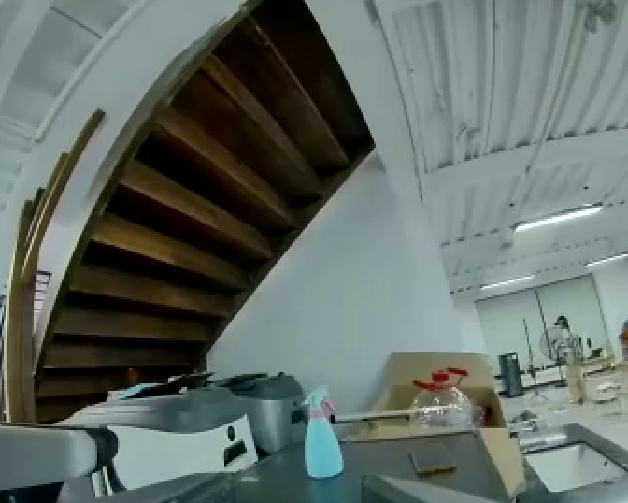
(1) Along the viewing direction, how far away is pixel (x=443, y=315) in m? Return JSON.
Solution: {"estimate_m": 2.06}
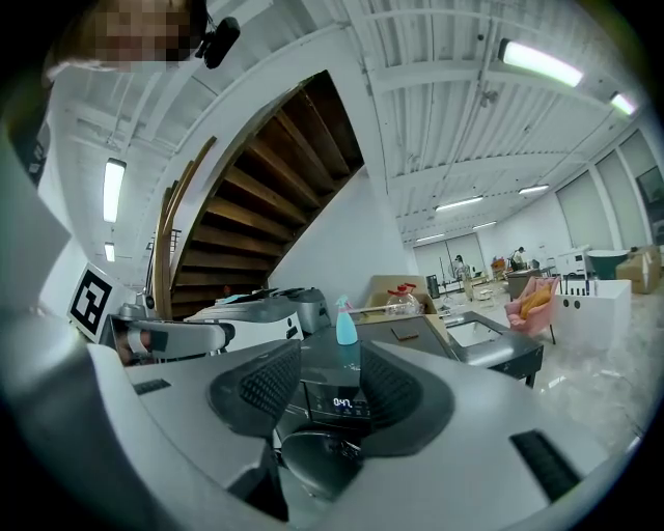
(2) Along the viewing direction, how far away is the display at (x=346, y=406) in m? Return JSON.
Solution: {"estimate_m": 0.30}
